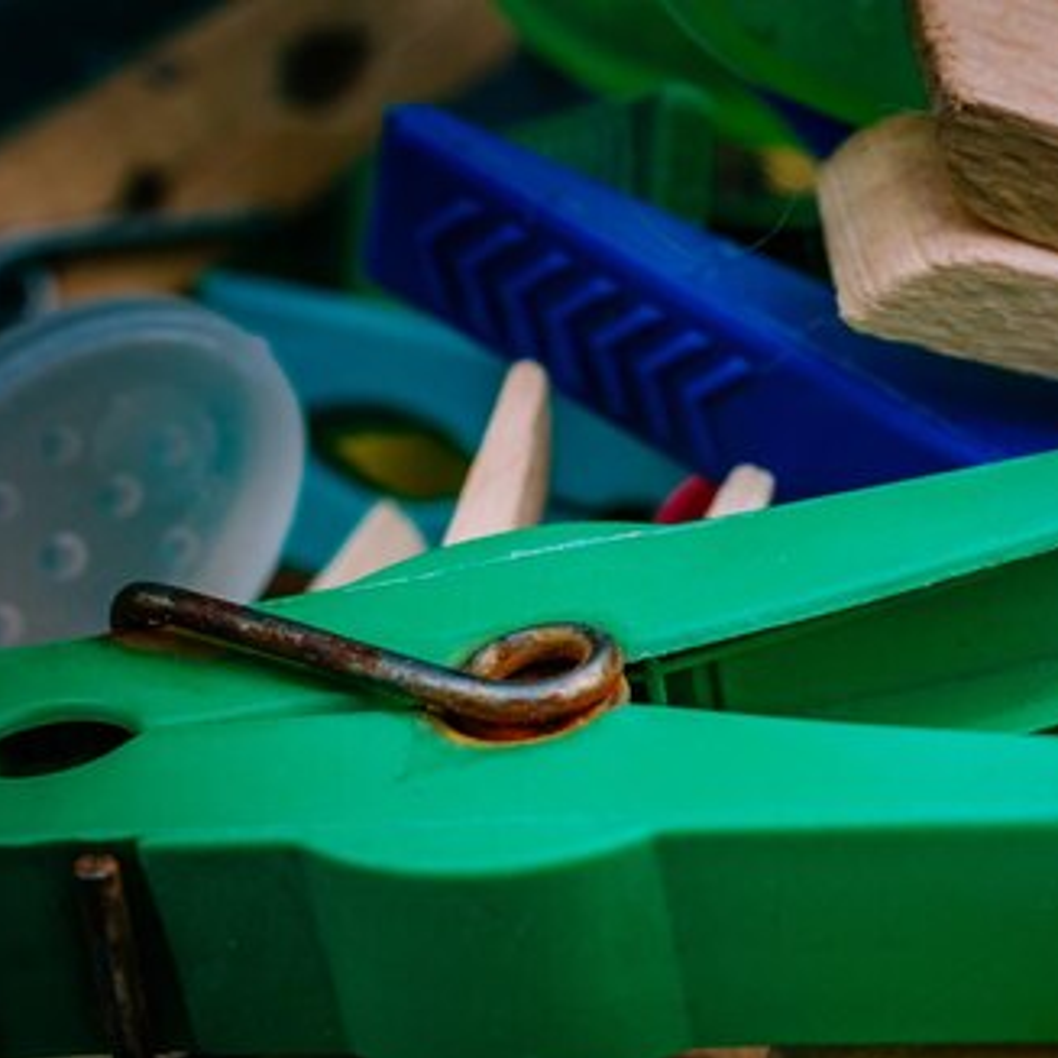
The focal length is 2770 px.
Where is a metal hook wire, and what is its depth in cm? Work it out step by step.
Pixel: (396, 668)
Opposite edges: (111, 609), (616, 694)
Apparent span = sqrt((616 - 111)**2 + (694 - 609)**2) = 512 px
Real span ~ 1.8 cm
Distance from the camera = focal length * real span / apparent span = 2770 * 1.8 / 512 = 9.7 cm
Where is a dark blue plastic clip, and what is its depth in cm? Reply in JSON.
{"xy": [687, 328], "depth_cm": 12.3}
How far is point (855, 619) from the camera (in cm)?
10.3
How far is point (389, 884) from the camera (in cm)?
9.0
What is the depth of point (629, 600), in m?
0.102
